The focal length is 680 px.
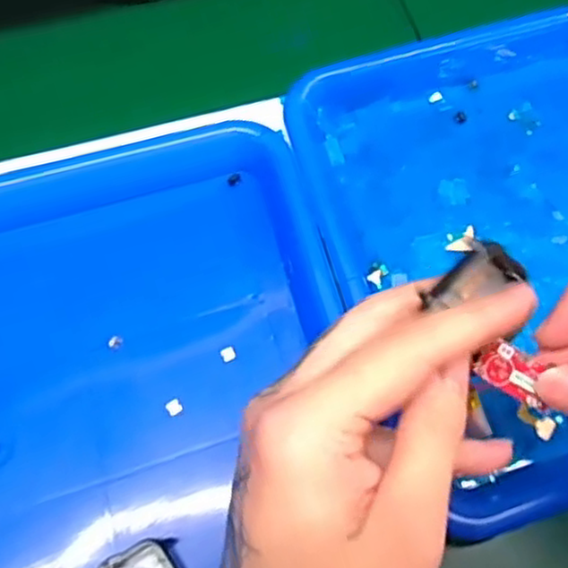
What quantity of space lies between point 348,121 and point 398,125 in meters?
0.029

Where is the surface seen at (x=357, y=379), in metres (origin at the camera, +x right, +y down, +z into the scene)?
(0.022, 0.025, 0.194)

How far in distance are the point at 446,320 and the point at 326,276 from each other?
0.450 feet

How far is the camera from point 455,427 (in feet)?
0.695

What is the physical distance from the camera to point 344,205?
363 mm

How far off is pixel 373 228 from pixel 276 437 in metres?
0.186

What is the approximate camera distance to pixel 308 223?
1.123 feet

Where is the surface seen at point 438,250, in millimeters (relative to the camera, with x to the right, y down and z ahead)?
(83, -19, 352)

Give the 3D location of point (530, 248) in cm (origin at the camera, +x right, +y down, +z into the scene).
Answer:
(13.3, -2.0, 35.0)

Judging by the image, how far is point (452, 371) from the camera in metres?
0.215

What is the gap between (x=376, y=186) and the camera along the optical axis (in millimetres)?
368

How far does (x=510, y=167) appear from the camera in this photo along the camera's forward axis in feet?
1.197

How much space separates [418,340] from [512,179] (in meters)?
0.202

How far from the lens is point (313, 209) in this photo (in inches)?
13.60

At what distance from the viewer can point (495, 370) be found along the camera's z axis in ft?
0.758

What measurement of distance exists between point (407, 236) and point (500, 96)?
111 mm

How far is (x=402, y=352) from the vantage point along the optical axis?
0.641ft
